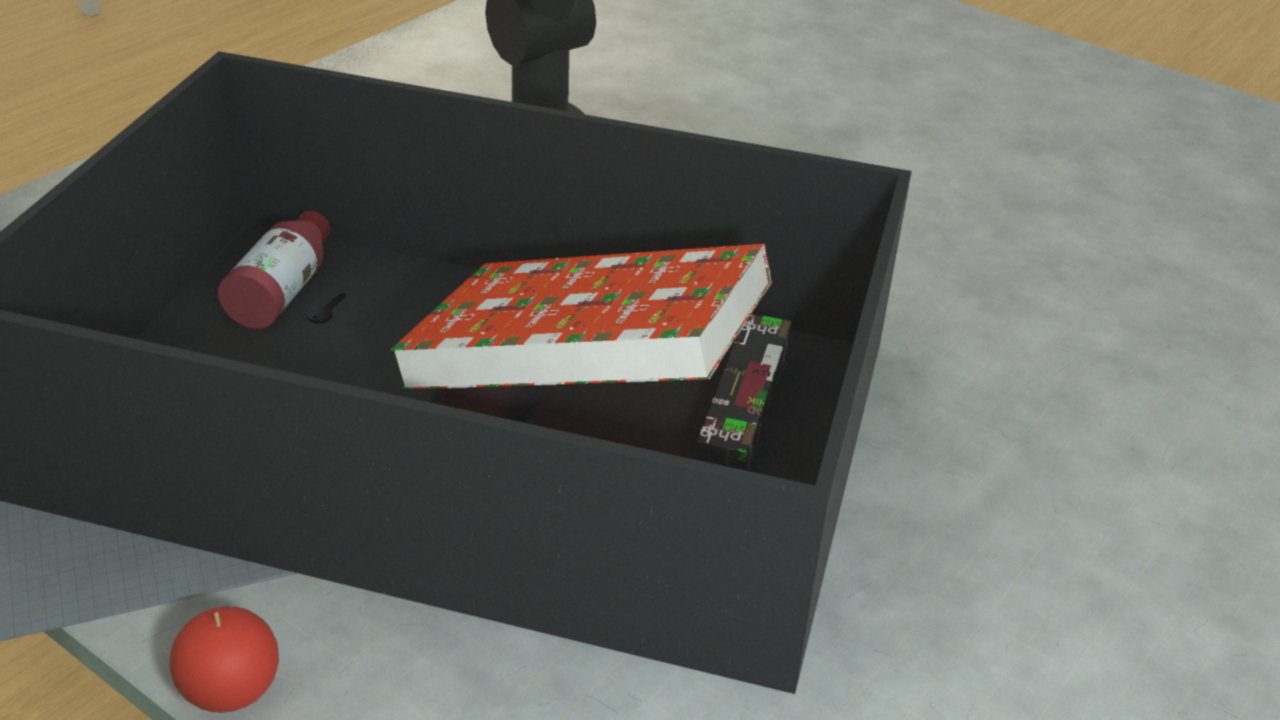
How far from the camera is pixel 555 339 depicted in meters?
0.975

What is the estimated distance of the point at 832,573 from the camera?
3.360ft

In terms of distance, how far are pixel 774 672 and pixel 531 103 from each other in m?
0.708

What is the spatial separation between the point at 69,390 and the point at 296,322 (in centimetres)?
29.0

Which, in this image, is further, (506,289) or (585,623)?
(506,289)

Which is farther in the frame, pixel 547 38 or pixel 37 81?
pixel 37 81

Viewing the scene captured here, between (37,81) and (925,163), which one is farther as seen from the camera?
(37,81)

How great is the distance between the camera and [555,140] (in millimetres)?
1201

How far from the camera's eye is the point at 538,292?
3.497ft

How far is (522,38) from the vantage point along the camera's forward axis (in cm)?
137.1

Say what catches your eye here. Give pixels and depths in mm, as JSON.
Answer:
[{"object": "box", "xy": [745, 394], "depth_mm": 1101}, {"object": "book", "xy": [588, 320], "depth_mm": 994}]

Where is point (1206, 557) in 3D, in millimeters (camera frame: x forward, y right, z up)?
(1055, 413, -144)

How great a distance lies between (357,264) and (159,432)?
37.6cm

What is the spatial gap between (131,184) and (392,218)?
0.772ft

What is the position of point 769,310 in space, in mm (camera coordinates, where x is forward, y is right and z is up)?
(1242, 111, 42)

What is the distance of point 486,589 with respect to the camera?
0.953m

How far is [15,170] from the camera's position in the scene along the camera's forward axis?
315.3 cm

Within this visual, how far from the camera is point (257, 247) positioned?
4.001 ft
